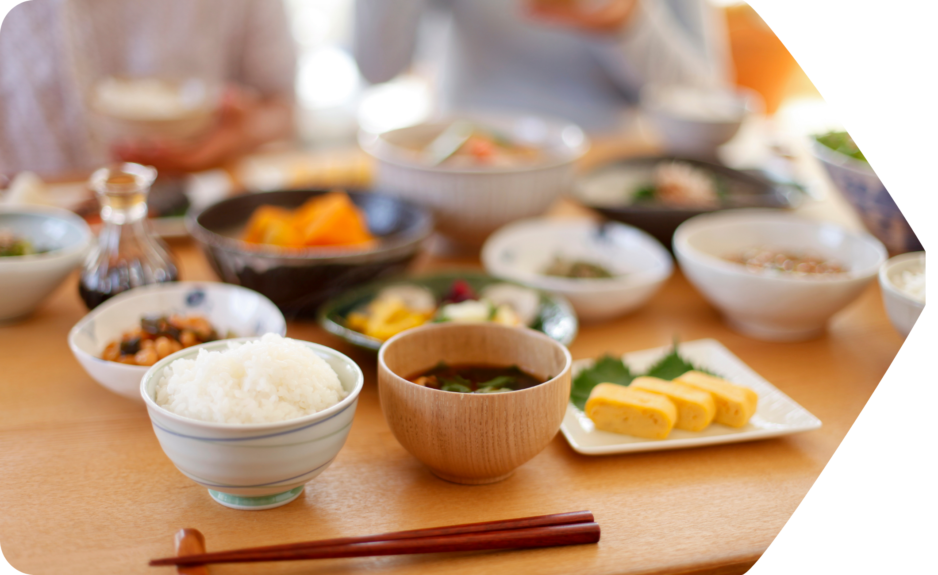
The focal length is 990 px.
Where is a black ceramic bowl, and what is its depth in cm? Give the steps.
Pixel: (308, 265)
Opposite edges: (205, 251), (418, 246)
Span in pixels = sqrt((418 - 205)^2 + (251 - 246)^2) = 213 px
Actual span: about 15.1 cm
Depth = focal length * actual span / span in pixels = 990 * 15.1 / 213 = 70.2 cm
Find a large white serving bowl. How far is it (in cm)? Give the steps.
Pixel: (478, 185)
Opposite edges: (375, 181), (572, 168)
Span in pixels = sqrt((572 - 375)^2 + (181 - 168)^2) = 197 px
Actual span: about 16.6 cm
Depth = focal length * actual span / span in pixels = 990 * 16.6 / 197 = 83.4 cm
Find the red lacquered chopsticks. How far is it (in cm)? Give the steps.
Pixel: (417, 541)
Opposite edges: (150, 564), (597, 526)
Span in pixels = sqrt((597 - 150)^2 + (564 - 526)^2) = 449 px
Actual span: about 22.6 cm
Depth = focal length * actual span / span in pixels = 990 * 22.6 / 449 = 49.8 cm
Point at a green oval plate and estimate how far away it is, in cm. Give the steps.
Pixel: (440, 284)
Opposite edges: (320, 307), (571, 307)
Span in pixels = 571 - 320 = 251 px
Actual span: about 17.2 cm
Depth = focal length * actual span / span in pixels = 990 * 17.2 / 251 = 67.8 cm
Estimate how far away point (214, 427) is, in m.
0.481
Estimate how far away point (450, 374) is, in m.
0.573
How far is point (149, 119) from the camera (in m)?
0.953
